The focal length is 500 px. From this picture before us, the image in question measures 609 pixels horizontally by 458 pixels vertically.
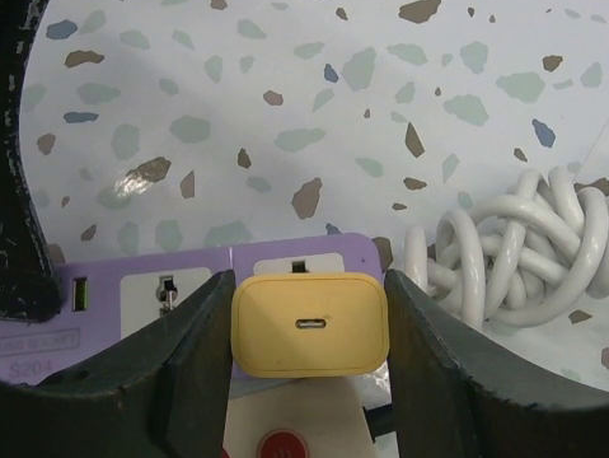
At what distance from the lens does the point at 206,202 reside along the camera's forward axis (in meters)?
0.23

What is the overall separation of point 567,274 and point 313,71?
0.15 m

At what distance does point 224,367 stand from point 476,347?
0.06 meters

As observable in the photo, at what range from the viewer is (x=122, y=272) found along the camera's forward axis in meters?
0.19

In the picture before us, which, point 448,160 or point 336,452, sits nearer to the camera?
point 336,452

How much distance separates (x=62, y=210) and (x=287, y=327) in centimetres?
14.4

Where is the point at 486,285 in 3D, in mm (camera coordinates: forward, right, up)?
(188, 69, -21)

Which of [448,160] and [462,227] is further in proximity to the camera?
[448,160]

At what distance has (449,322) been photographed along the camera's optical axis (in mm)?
101

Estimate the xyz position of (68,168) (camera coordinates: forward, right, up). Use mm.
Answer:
(233, -110, 28)

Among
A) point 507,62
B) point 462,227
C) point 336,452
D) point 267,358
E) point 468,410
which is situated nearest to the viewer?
point 468,410

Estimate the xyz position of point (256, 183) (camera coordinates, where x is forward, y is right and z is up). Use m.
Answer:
(0.231, -0.022, 0.021)

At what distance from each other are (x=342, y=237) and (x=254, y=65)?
0.11m

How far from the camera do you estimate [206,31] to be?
25.8 cm

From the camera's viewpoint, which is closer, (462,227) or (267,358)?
(267,358)

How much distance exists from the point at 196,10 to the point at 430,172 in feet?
0.49

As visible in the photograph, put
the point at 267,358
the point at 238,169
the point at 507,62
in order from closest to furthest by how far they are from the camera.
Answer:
the point at 267,358 < the point at 238,169 < the point at 507,62

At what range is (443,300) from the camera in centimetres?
20.1

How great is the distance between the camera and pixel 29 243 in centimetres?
15.5

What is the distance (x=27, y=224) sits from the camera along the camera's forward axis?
151 mm

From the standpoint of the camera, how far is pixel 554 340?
0.691 feet

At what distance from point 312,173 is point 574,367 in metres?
0.14

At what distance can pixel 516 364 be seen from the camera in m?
0.08
